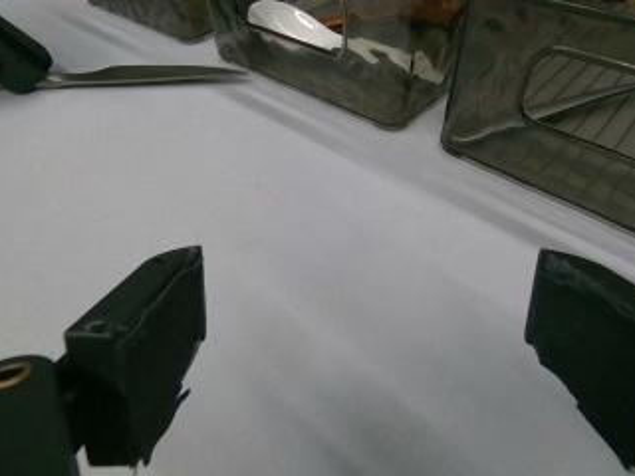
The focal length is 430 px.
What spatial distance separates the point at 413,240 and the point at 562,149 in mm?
71

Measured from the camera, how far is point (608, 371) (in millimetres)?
72

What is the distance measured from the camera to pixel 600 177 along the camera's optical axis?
169mm

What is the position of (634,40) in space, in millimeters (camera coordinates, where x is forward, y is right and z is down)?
(135, 101, -63)

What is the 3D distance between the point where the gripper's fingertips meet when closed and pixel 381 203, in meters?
0.08

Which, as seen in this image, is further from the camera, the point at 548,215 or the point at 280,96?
the point at 280,96

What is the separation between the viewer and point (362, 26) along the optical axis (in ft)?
0.65

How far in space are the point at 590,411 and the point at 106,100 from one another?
28.5 cm

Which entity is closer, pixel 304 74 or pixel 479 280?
pixel 479 280

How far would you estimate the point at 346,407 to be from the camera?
0.13 metres

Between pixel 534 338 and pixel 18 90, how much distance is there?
0.32 meters

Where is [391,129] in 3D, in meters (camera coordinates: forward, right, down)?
(0.226, 0.039, -0.057)

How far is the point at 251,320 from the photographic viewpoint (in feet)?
0.51

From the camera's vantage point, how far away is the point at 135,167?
21.9 cm

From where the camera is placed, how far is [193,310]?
8.6 centimetres

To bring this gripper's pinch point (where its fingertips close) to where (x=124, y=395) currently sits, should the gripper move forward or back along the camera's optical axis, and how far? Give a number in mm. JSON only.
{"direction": "back", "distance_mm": 49}

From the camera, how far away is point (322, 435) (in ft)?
0.42

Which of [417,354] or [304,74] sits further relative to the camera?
[304,74]

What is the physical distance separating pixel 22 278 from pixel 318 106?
16.7 centimetres

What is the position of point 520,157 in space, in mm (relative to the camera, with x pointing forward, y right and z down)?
(187, 89, -35)

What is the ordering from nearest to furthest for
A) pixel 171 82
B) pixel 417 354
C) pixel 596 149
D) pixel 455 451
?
pixel 455 451 < pixel 417 354 < pixel 596 149 < pixel 171 82

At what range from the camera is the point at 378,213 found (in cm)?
18.8

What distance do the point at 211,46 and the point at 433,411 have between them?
0.28m

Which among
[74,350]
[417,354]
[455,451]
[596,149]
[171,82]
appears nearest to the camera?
[74,350]

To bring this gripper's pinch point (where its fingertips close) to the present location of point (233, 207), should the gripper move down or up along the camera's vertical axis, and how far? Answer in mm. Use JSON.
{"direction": "up", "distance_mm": 20}

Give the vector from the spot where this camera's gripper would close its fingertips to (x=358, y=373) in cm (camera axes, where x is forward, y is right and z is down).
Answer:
(2.7, 0.3, 3.7)

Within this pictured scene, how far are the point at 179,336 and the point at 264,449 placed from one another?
64mm
